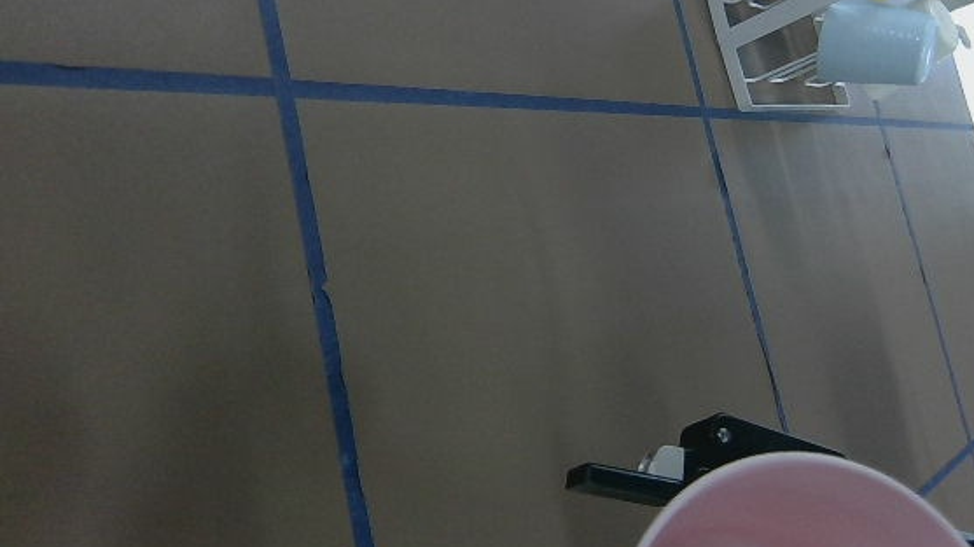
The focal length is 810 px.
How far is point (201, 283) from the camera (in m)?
0.346
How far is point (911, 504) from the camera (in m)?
0.223
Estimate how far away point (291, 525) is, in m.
0.347
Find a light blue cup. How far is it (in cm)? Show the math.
Pixel: (876, 42)
Endpoints: (820, 38), (935, 46)
Size in pixels = sqrt((935 - 820)^2 + (46 - 38)^2) = 115 px
Actual size: about 9.3 cm
Distance from the camera = focal length * actual size / size in pixels = 810 * 9.3 / 115 = 65.5 cm
